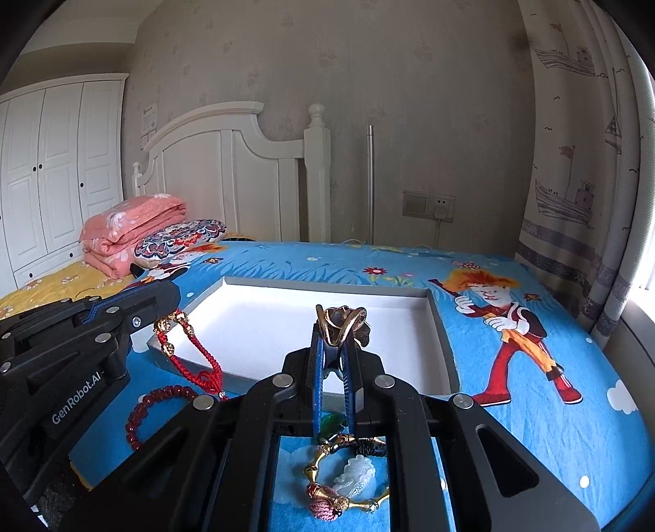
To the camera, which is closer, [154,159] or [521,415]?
[521,415]

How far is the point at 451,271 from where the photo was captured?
42.6 cm

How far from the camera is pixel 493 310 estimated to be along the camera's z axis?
299mm

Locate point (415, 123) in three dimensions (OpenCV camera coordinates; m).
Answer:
(0.282, -0.483, 0.692)

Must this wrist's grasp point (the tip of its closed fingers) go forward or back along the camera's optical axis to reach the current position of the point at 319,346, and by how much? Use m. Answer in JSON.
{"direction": "back", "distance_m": 0.028}

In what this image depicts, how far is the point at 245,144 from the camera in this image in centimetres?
90.9

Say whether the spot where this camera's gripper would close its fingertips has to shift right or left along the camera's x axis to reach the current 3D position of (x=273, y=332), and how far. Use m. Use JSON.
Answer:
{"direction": "left", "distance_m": 0.065}

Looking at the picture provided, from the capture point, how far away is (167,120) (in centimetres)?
113.3

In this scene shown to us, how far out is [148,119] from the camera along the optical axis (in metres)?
1.206

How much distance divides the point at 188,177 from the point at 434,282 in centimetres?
126.4

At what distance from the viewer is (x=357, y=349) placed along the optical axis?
0.334 ft

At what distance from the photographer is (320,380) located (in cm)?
8.2

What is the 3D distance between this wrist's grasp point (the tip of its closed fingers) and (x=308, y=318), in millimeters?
175

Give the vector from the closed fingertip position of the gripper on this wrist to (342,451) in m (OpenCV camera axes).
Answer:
(0.008, 0.094, 0.019)

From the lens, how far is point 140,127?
1.267 meters

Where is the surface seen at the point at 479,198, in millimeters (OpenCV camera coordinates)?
(489, -237, 696)

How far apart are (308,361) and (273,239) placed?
3.172 feet

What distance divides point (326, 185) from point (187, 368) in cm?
77.3

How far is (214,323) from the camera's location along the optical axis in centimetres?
28.9

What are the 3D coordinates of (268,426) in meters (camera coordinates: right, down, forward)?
(-0.016, 0.041, 0.056)

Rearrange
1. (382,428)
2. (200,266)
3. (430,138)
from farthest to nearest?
(430,138) → (200,266) → (382,428)

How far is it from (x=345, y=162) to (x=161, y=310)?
84.2cm

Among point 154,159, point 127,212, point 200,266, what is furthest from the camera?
point 154,159

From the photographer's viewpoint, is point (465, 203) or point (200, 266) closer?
point (200, 266)

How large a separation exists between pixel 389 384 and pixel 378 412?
0.038ft

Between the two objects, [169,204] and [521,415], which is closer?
[521,415]

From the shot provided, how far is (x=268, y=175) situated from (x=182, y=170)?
1.966 ft
